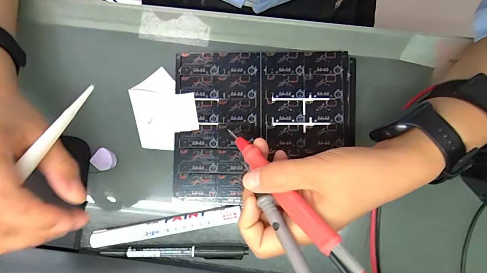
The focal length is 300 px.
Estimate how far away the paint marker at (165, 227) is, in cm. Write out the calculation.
Edge pixels: (89, 241), (240, 212)
Physical size across the view ≈ 14.6 cm
Size in pixels = √((240 - 89)² + (241 - 212)²) = 154 px
Depth = focal length × physical size / size in pixels = 300 × 14.6 / 154 = 28.4 cm
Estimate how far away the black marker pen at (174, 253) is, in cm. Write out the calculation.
Edge pixels: (99, 252), (248, 252)
Physical size across the view ≈ 14.4 cm
Size in pixels = 248 - 99 = 149 px
Depth = focal length × physical size / size in pixels = 300 × 14.4 / 149 = 29.0 cm
